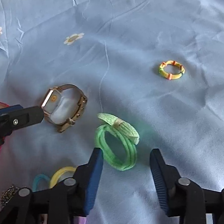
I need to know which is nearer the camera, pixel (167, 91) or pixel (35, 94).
Pixel (167, 91)
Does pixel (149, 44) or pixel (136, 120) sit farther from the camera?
Pixel (149, 44)
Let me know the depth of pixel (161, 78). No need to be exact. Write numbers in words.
Sixteen centimetres
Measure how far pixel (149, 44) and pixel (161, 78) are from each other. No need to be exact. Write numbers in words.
Eight centimetres
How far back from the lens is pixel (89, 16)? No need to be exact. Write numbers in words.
Thirty centimetres
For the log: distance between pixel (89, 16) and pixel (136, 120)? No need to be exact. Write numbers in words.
Twenty-eight centimetres
